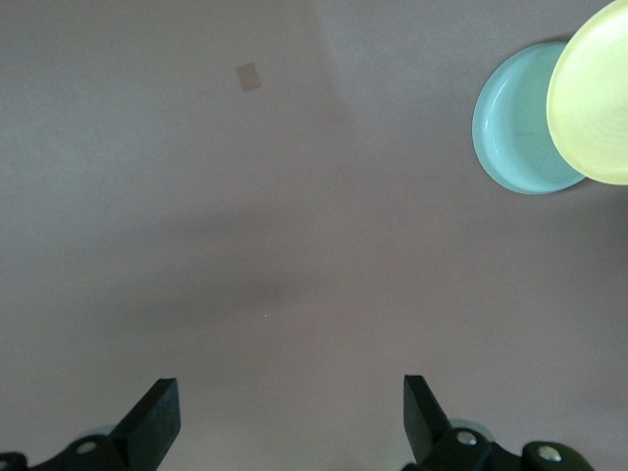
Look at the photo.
Query: Tell which is farther away: pixel (x=216, y=303) or pixel (x=305, y=61). Reply in plain English.
Result: Pixel (x=216, y=303) is deeper.
Query: Check whether pixel (x=258, y=381) lies at a greater depth than pixel (x=99, y=116).
Result: yes
Query: Pixel (x=237, y=312) from pixel (x=82, y=211), distance? Reply in plain English.
Result: 250 mm
Query: what is distance of pixel (x=237, y=312) to the camera
Reply in plain English.
Result: About 544 mm from the camera.
Query: quick q: pixel (x=82, y=211) under 1100 mm from the cam?
Result: yes
Query: Compute the norm of the vector from pixel (x=258, y=381) to pixel (x=99, y=116). Reply in plain English.
Result: Around 425 mm, point to point.
Query: Give the 3D distance separating pixel (x=305, y=61) and pixel (x=216, y=303). Reply in plain English.
Result: roughly 343 mm
Query: Does pixel (x=68, y=378) sit beyond the 1000 mm mark from the camera?
Result: no
